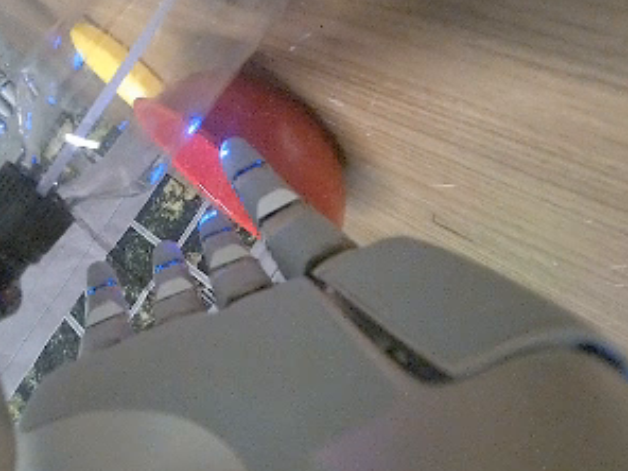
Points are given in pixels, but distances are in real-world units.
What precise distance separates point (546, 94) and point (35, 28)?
637mm

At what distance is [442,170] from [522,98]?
0.07 meters

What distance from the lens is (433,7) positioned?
0.547 ft

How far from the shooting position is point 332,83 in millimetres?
240

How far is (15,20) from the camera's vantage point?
1.949 ft

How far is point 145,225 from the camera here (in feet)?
2.68

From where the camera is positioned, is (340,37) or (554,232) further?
(554,232)

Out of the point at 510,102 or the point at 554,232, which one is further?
the point at 554,232

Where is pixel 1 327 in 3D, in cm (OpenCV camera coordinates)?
(-59.3, 17.1, 80.0)

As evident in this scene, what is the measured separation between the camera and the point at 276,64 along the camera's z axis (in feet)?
0.83

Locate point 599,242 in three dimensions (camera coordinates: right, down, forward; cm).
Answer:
(10.4, 0.1, 23.0)

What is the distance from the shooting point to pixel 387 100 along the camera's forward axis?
0.741ft

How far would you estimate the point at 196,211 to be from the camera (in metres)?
0.81

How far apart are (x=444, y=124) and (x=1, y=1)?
25.34 inches

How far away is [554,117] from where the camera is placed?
0.18 metres

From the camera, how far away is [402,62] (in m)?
0.20

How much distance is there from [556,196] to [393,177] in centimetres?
8.4

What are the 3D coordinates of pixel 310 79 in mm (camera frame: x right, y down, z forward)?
(-3, -73, 248)

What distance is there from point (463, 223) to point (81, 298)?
708 mm

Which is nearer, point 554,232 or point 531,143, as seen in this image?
point 531,143

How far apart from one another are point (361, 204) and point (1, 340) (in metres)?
0.79
